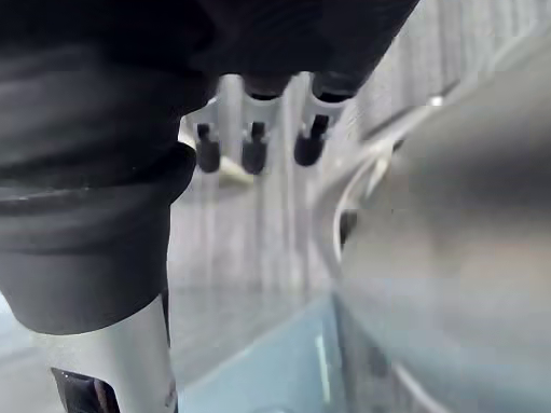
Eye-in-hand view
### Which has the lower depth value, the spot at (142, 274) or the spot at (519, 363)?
It's the spot at (142, 274).

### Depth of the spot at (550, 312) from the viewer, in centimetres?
Maybe 14.4cm.

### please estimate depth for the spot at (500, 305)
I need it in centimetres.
Looks like 16.4cm.

